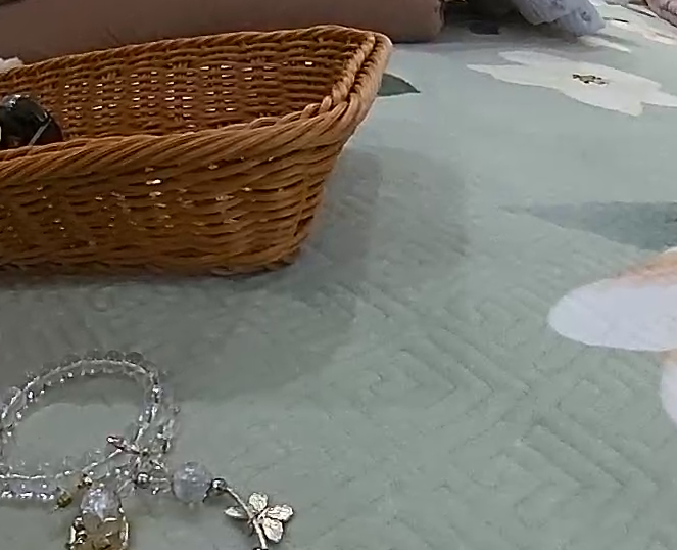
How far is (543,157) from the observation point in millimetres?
331

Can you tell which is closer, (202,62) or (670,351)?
(670,351)

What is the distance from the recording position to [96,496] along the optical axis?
0.468 ft

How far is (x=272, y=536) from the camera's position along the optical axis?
133mm

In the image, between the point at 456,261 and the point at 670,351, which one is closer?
the point at 670,351

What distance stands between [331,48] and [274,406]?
226mm

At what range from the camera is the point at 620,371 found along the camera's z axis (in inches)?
7.03

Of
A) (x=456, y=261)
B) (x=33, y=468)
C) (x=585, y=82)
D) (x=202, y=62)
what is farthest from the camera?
(x=585, y=82)

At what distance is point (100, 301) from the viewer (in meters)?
0.222

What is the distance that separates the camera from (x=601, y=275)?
0.226 meters

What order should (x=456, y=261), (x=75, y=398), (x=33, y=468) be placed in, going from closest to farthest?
1. (x=33, y=468)
2. (x=75, y=398)
3. (x=456, y=261)

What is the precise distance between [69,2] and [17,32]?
0.078 meters

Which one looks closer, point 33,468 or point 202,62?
point 33,468

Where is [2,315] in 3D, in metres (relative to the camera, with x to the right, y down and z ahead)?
(-0.130, 0.009, 0.220)

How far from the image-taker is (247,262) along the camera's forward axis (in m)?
0.226

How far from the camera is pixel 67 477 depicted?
151 millimetres

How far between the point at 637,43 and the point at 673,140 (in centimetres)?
50.1

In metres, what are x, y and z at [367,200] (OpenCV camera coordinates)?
(0.012, -0.034, 0.282)

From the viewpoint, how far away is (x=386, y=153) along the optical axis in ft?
1.098

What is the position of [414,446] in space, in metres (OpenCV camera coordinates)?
(0.019, 0.044, 0.156)

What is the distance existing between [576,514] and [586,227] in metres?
0.156

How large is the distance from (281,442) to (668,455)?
106 mm

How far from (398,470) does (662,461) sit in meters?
0.072
